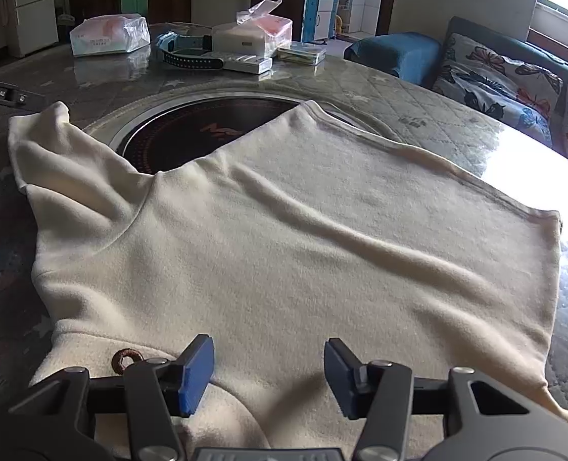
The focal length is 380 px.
If you stretched a string from the surface at (x=471, y=284) straight to the surface at (x=307, y=225), how long would it be, in cm? Roughly is fine. Say it as you would aloud.
Eleven centimetres
If you stretched a string from the surface at (x=200, y=60) straight to the surface at (x=262, y=394), how long would it be, in cm? Roughly is fine. Say it as you would aloud.
Forty-five centimetres
If you stretched a string from the surface at (x=137, y=21) straight to the surface at (x=92, y=57), how long would it be, in cm? Roughly is fine. Say it as you would aloud.
Ten centimetres
What depth would a depth sensor at the camera report for the surface at (x=471, y=284), in cm? Roughly is fine. Say it as you would aloud.
Twenty-one centimetres
So is the surface at (x=92, y=57) further from the camera than 30 centimetres, would you say?
Yes
Does the surface at (x=262, y=394) appear closer to the camera than the surface at (x=272, y=6) in this picture?
Yes
Less than 20 centimetres between the lens and the surface at (x=200, y=60)?
No
For this image, determine the depth of the surface at (x=137, y=21). (Unit: cm) Roughly is fine. Say it as you would aloud.
Fifty-four centimetres
